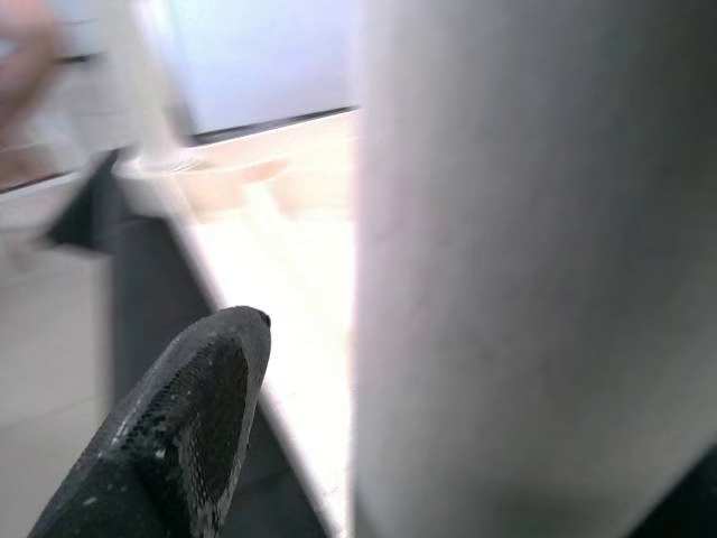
Estimate how far from the lens pixel (x=521, y=327) is.
a) 3.3 cm
b) 6.1 cm
b

So is pixel (x=184, y=382) further from the camera than 3.1 cm, would you say?
a) Yes
b) No
a

Judging by depth only, is pixel (x=239, y=380) nearer to the viewer than pixel (x=596, y=26)?
a) No
b) Yes
a

At what distance from the camera does pixel (x=204, y=385) appear?
a) 6.9 cm
b) 3.9 cm
a

Find the distance between pixel (x=204, y=385) and pixel (x=239, y=380).
1.1 cm

Quick one: depth of pixel (x=143, y=430)?
a) 6.1 cm
b) 1.8 cm
c) 2.7 cm
d) 4.1 cm
a

Let me know the depth of pixel (x=669, y=100).
a) 5.2 cm
b) 7.7 cm
c) 11.4 cm
a

